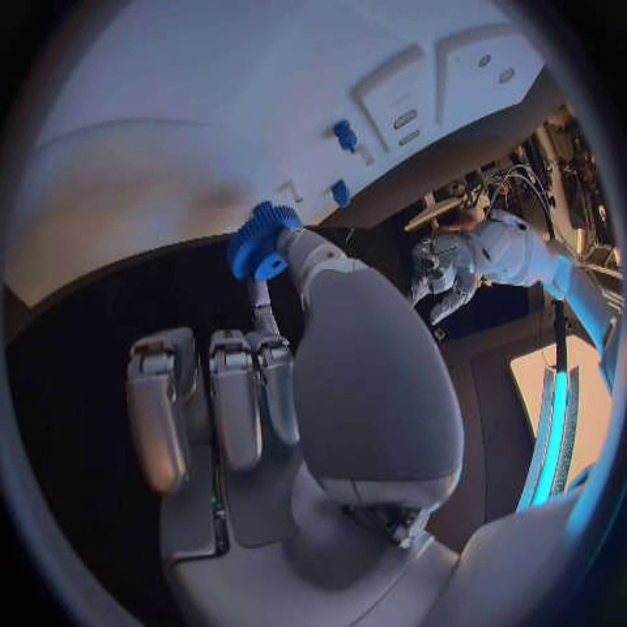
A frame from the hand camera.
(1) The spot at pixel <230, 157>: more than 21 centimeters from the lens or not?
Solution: No
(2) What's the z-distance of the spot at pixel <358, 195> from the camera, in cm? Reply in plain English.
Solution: The spot at pixel <358, 195> sits 26.4 centimeters from the camera.
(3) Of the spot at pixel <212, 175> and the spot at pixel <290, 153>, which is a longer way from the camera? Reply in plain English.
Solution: Between the spot at pixel <212, 175> and the spot at pixel <290, 153>, the more distant from the lens is the spot at pixel <290, 153>.
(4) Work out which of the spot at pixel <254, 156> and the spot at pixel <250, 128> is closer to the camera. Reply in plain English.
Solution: Looking at the spot at pixel <254, 156> and the spot at pixel <250, 128>, the camera sits closer to the spot at pixel <250, 128>.
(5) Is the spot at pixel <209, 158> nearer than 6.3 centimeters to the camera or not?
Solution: No
